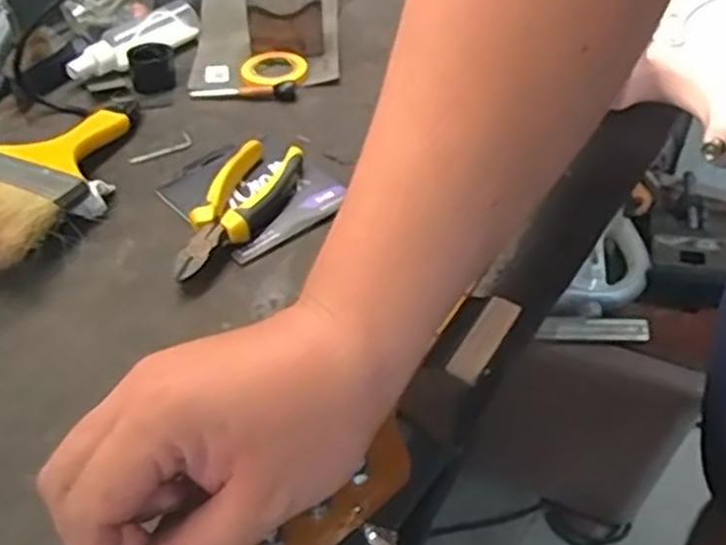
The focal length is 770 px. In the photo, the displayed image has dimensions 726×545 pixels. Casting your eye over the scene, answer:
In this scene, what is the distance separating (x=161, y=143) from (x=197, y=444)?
420mm

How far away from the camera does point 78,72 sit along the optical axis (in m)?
0.699

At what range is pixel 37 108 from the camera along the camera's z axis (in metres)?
0.675

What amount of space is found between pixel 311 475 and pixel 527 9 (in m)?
0.194

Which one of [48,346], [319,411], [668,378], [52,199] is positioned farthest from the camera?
[668,378]

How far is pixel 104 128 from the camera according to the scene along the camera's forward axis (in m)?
0.617

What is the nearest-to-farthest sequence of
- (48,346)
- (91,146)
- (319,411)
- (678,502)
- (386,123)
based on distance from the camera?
(319,411) < (386,123) < (48,346) < (91,146) < (678,502)

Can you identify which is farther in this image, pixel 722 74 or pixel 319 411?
pixel 722 74

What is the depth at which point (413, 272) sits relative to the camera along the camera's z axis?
0.303 meters

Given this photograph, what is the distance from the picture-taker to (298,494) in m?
0.282

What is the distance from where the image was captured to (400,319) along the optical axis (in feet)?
0.990

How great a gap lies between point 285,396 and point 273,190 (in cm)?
29.5

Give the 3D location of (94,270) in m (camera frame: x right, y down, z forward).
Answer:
(-0.184, -0.001, 0.523)

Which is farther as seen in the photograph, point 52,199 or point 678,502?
point 678,502

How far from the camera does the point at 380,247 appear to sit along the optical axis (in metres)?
0.304

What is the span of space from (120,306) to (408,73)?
0.277m

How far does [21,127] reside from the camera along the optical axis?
663mm

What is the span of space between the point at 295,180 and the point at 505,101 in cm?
28.9

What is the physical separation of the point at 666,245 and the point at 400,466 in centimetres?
80.9

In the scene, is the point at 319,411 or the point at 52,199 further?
the point at 52,199

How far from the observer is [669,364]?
3.093ft

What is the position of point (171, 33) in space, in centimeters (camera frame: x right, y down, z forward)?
(-19.0, -23.8, 76.0)

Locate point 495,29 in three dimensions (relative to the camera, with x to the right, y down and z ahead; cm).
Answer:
(5.1, -9.4, 30.1)
